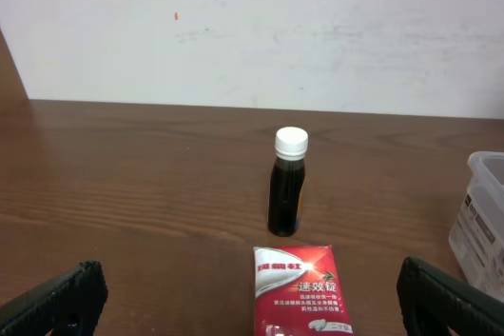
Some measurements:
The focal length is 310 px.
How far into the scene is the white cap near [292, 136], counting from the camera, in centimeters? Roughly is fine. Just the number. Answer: 28
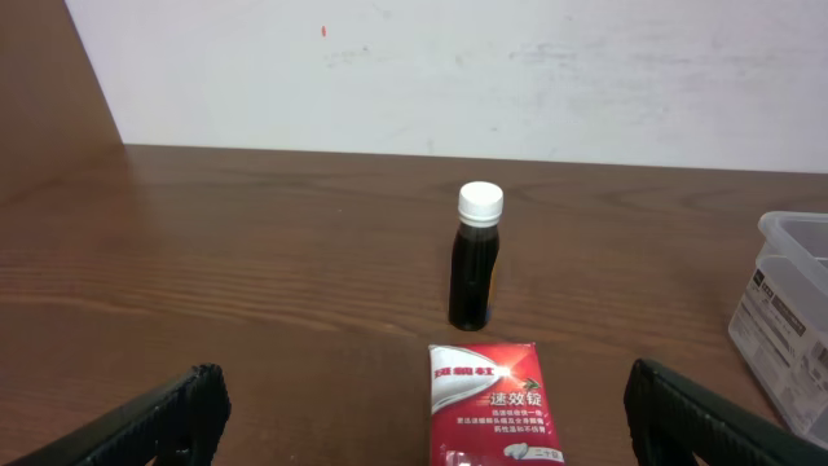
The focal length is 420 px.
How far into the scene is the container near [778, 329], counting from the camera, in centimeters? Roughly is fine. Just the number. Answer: 27
